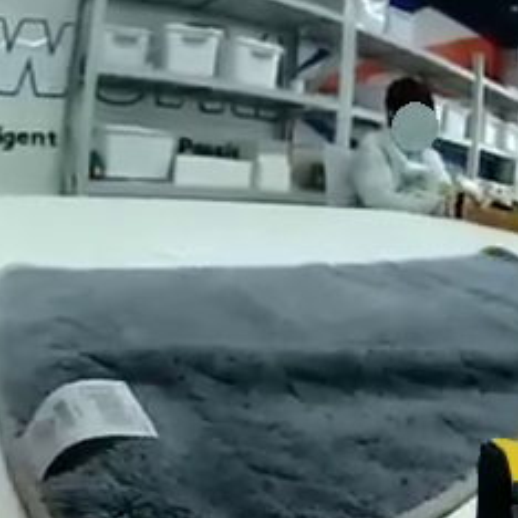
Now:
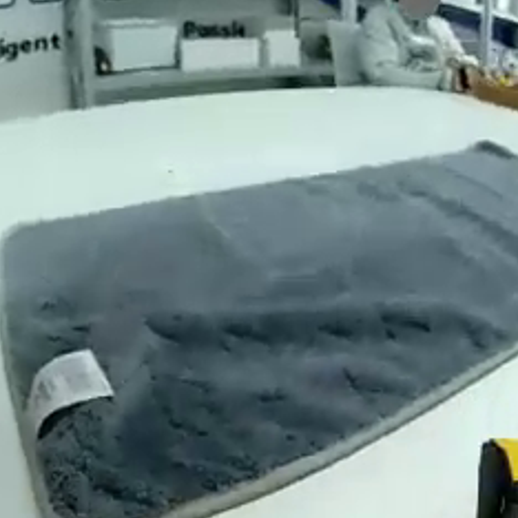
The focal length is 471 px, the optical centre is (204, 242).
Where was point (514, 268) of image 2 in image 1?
out of view
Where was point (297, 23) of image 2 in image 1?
[290, 149]
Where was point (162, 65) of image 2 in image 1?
[155, 177]
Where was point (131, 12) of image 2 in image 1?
[131, 119]
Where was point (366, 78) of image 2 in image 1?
[360, 201]
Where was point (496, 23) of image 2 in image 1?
[483, 157]
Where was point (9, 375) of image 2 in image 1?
[1, 404]
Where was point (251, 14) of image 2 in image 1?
[245, 137]
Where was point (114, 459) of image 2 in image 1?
[164, 513]
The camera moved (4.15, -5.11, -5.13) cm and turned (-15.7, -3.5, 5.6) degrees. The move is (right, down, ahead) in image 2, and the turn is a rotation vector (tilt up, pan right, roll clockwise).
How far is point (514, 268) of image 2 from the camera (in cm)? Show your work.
Match in image 1: out of view, so can't triangulate
Estimated depth ≈ 32.1 cm
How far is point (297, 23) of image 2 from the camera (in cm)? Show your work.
Match in image 1: (290, 149)
Lens distortion: too large to triangulate
Estimated depth ≈ 291.3 cm
